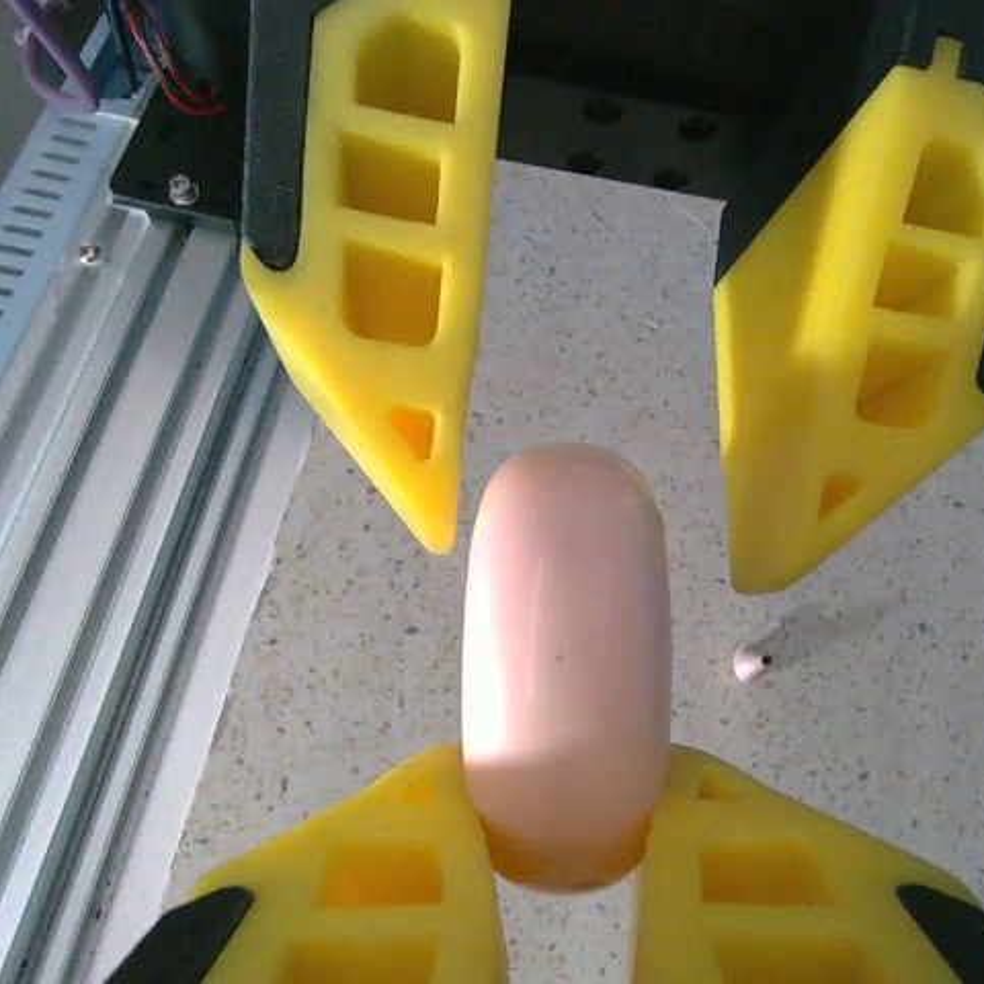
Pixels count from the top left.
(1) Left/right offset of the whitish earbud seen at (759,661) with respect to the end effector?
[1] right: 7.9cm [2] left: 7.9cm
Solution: 1
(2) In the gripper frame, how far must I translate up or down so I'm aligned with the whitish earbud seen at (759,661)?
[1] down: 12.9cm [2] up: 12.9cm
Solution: 1
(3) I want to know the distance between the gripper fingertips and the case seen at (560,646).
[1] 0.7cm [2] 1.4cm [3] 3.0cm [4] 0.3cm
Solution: 3
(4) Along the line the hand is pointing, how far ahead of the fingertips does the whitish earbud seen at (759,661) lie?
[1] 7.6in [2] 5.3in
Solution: 1
